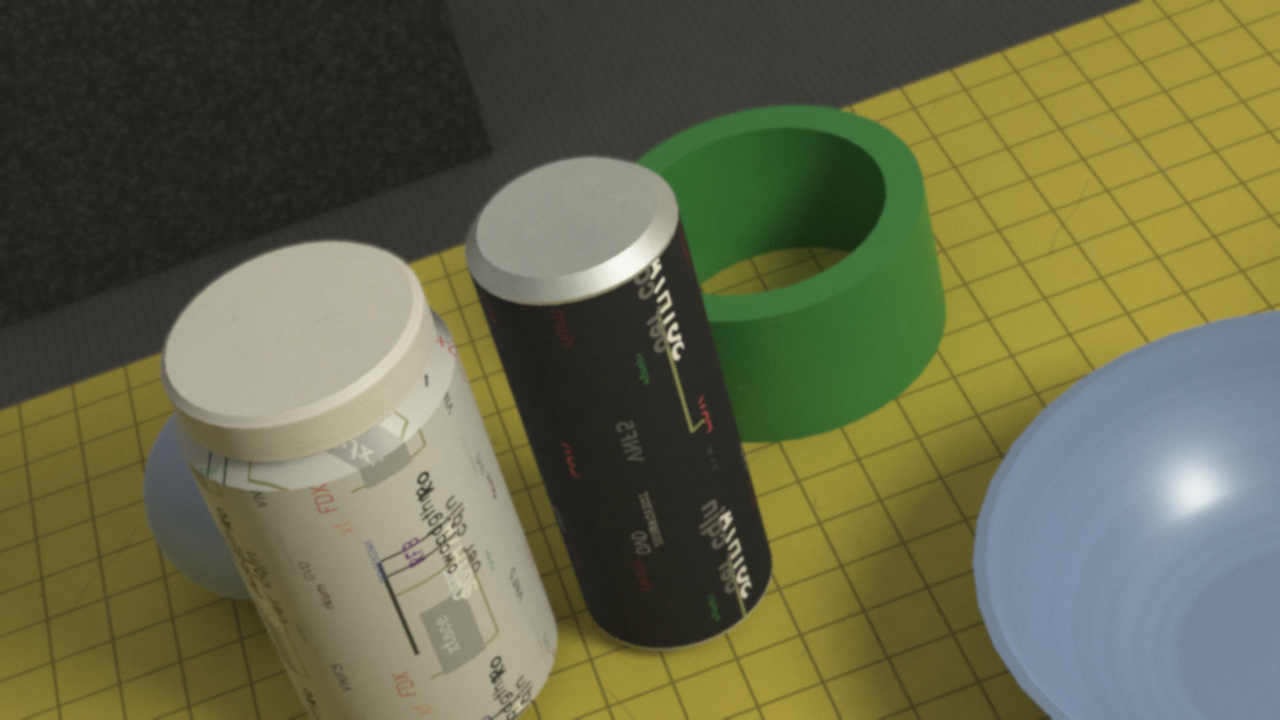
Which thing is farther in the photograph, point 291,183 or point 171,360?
point 291,183

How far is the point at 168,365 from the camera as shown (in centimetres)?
58.9

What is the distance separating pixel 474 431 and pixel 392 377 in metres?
0.040

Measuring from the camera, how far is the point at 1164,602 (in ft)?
2.070

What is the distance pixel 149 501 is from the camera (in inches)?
26.96

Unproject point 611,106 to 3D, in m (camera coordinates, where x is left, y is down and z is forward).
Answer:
(0.024, -0.213, 2.063)

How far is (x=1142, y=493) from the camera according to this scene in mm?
642

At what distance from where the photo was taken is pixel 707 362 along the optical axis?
612 millimetres

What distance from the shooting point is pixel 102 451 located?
777 mm

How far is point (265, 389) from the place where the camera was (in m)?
0.575

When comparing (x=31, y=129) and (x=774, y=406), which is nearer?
(x=774, y=406)

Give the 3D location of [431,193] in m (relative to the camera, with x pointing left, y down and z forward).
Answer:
(0.172, -0.138, 2.028)

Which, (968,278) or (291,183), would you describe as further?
(291,183)

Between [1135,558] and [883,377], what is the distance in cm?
10.3

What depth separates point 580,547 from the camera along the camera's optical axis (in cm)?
64.1

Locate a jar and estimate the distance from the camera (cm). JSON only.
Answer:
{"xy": [358, 488], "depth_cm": 58.0}

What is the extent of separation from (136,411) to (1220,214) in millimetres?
346

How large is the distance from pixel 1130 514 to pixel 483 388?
0.215 m
